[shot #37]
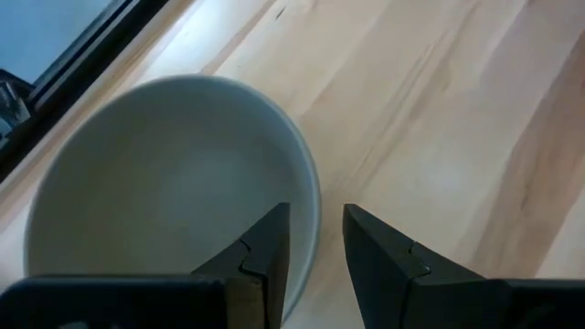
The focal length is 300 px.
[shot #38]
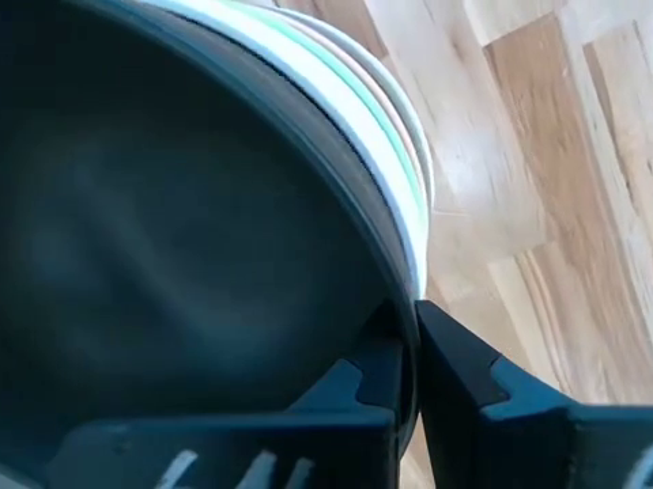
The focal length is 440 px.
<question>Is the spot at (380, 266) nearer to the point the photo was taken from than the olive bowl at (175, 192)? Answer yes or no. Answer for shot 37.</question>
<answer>Yes.</answer>
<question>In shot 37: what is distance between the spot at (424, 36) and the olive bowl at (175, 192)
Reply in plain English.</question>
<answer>About 221 millimeters apart.</answer>
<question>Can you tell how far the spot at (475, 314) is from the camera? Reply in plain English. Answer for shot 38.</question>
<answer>278 millimeters, roughly.</answer>
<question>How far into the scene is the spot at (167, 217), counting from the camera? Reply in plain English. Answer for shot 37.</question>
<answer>The depth is 189 millimeters.</answer>
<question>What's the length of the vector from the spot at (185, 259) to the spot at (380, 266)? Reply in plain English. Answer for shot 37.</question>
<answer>About 150 millimeters, straight-line.</answer>
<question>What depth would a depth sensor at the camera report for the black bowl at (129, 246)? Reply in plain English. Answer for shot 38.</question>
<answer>141 millimeters.</answer>
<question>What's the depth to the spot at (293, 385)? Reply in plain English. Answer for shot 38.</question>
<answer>It's 141 millimeters away.</answer>
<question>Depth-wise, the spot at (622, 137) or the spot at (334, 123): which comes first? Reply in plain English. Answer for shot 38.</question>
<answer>The spot at (334, 123) is nearer.</answer>
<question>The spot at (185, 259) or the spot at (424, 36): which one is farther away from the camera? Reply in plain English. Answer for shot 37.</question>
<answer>The spot at (424, 36) is farther.</answer>
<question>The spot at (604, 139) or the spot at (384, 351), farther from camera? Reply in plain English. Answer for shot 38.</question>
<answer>The spot at (604, 139) is further.</answer>
